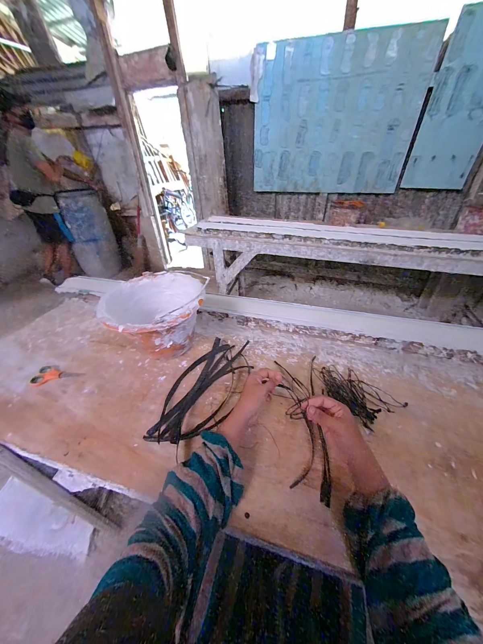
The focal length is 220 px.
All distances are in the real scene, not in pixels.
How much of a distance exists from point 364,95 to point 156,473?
2.565 metres

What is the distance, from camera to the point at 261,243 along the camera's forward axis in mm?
1469

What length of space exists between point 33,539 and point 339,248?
2.014 meters

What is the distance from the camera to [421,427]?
467 millimetres

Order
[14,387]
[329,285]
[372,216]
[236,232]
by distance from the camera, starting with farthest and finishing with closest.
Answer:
[329,285] > [372,216] > [236,232] > [14,387]

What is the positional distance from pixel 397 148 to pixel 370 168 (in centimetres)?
19.5

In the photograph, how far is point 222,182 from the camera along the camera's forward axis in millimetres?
2001

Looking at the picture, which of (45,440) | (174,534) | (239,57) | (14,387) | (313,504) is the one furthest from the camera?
(239,57)

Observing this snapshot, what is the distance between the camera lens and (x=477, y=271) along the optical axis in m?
1.258

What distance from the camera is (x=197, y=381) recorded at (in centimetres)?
56.6

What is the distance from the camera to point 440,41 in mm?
1395

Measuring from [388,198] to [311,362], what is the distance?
2.150 metres

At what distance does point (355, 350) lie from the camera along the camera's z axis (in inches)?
25.12

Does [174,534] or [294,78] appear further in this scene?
[294,78]

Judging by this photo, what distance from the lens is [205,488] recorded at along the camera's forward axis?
342 millimetres

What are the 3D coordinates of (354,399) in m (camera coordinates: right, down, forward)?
(0.258, 0.176, 0.511)

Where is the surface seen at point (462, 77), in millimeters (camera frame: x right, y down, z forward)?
(1443, -1598, 1464)

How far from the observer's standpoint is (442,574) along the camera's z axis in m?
0.269

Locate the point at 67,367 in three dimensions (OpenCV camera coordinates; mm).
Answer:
(-468, 122, 601)

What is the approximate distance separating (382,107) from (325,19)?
67.3 cm

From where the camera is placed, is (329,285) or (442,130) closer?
(442,130)

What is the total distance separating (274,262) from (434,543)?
2720 millimetres

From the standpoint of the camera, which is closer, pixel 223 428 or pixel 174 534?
pixel 174 534
